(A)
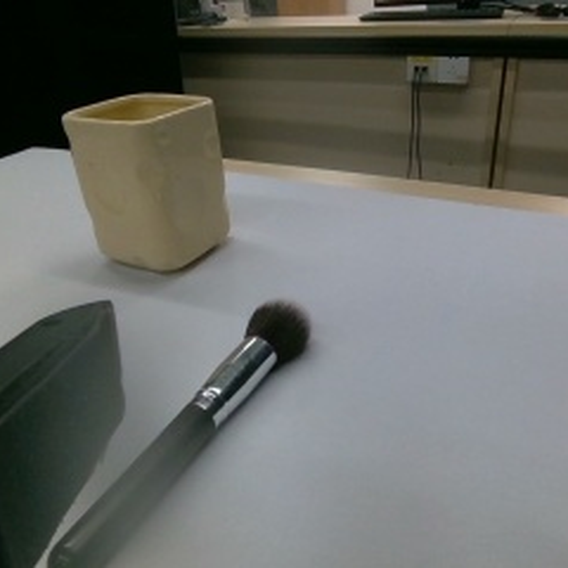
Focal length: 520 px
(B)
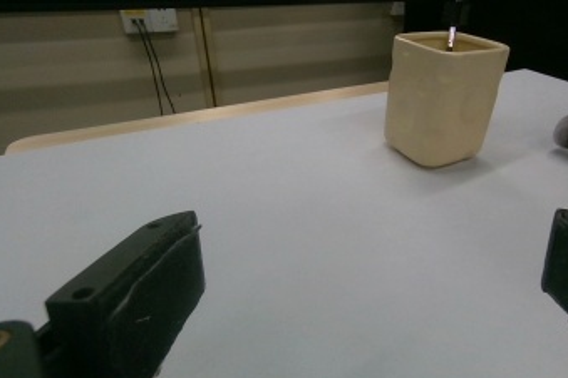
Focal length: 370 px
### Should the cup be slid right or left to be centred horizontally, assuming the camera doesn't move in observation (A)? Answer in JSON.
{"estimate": "right"}

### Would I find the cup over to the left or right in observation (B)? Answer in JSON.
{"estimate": "right"}

